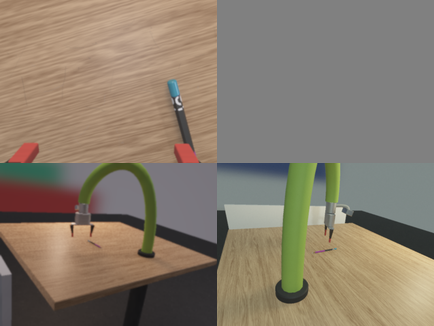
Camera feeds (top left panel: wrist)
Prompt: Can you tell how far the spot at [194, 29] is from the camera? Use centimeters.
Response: 15.5 centimeters

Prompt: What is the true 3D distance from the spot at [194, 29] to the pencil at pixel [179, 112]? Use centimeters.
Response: 6.4 centimeters

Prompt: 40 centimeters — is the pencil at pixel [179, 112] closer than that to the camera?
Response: yes

